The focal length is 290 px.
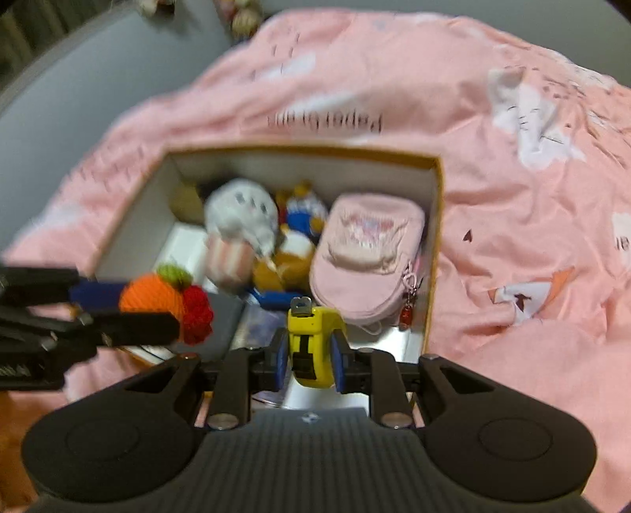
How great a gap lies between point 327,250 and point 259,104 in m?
0.306

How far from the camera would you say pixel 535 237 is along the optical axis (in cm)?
25.2

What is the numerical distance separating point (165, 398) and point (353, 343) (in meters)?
0.219

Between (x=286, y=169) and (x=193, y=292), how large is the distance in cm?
16.8

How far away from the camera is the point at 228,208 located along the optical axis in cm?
27.1

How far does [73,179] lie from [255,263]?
476 mm

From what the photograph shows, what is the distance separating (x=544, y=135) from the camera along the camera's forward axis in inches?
12.77

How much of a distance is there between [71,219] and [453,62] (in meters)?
0.608

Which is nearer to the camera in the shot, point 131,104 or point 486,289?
point 486,289

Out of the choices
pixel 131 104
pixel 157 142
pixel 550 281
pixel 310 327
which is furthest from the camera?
pixel 131 104

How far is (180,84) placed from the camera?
4.725 ft

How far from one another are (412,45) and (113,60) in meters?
1.478

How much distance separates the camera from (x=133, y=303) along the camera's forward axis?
0.132m

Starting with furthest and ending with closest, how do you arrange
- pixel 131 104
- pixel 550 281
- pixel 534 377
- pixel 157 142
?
pixel 131 104, pixel 157 142, pixel 550 281, pixel 534 377

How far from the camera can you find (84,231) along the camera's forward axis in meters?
0.341

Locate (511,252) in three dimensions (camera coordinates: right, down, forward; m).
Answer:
(0.209, -0.015, 0.252)

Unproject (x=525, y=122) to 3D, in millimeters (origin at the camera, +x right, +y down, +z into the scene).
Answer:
(338, -225, 326)

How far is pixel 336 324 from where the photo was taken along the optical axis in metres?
0.145

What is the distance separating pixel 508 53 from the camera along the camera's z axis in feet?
1.123

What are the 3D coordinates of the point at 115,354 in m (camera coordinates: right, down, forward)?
(-0.220, 0.099, 0.275)

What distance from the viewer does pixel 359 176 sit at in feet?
0.843

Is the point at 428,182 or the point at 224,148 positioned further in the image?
the point at 224,148

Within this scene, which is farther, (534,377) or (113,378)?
(113,378)
